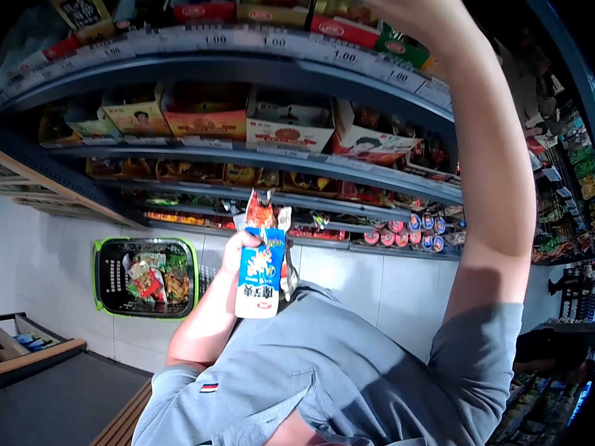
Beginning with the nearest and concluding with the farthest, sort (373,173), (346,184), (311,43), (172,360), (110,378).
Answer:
(311,43) → (172,360) → (373,173) → (346,184) → (110,378)

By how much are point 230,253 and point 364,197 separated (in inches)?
18.43

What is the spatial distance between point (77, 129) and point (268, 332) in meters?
0.589

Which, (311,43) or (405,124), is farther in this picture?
(405,124)

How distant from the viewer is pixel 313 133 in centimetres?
39.1

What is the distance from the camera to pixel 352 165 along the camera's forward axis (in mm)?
465

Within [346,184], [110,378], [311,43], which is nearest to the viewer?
[311,43]

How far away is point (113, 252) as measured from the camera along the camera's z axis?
852 mm

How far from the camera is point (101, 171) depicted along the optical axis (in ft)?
1.906

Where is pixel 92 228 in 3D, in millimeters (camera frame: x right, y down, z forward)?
(-1258, 29, 1028)

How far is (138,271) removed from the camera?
98.5 centimetres

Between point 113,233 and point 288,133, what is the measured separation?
1.391 m

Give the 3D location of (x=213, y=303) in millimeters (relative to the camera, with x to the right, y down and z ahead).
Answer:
(-145, 142, 374)

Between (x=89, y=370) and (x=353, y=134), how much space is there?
5.977ft

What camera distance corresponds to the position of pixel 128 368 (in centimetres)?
99.0

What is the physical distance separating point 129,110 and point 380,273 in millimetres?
1537

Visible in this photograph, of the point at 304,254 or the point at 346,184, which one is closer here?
the point at 346,184

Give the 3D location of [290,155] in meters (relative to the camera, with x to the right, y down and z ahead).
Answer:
(-0.012, -0.133, 0.449)

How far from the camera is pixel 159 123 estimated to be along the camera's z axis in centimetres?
36.3

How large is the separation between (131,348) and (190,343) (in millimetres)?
1229

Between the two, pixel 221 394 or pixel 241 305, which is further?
pixel 241 305

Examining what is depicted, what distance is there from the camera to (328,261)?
4.730 ft

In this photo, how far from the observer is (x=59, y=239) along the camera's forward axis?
36.11 inches
